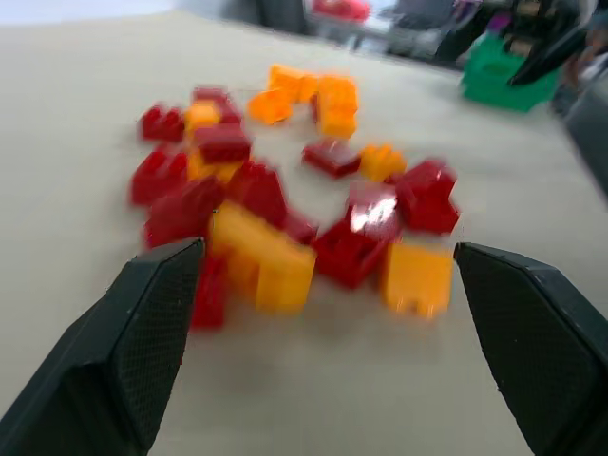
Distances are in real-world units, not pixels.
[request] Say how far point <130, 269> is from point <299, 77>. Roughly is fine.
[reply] 41 cm
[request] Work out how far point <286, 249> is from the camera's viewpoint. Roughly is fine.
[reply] 18 cm
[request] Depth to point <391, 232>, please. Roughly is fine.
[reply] 23 cm
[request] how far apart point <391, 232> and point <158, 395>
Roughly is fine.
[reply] 18 cm
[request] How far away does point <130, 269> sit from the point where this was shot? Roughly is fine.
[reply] 7 cm
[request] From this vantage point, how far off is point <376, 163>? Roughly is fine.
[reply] 31 cm
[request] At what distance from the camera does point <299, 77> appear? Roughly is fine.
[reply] 43 cm
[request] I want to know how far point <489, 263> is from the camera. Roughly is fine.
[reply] 8 cm
